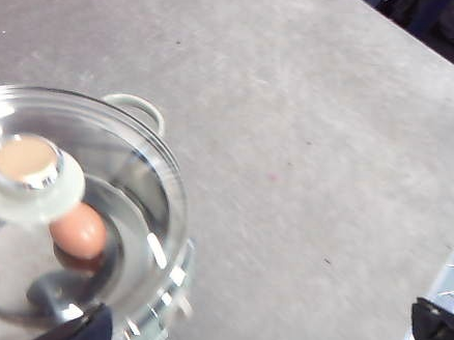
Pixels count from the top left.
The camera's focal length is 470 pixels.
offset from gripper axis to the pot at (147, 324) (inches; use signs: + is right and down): [-3.5, 5.3]
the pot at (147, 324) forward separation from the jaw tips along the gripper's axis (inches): 8.0
